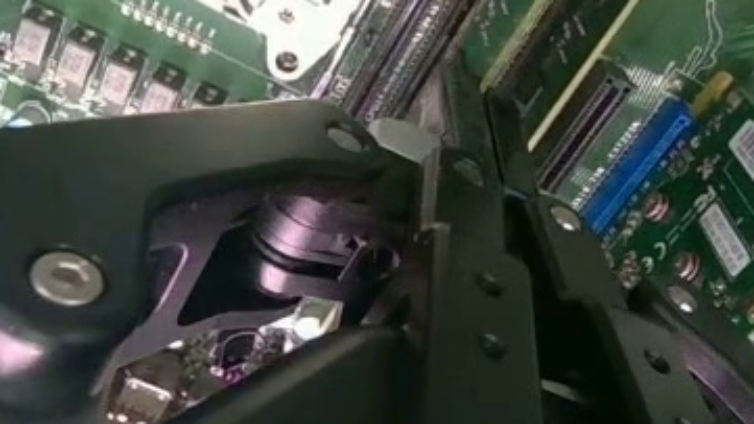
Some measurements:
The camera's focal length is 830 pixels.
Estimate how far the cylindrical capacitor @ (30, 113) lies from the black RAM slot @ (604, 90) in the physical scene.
138 mm

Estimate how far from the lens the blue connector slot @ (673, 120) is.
193 mm

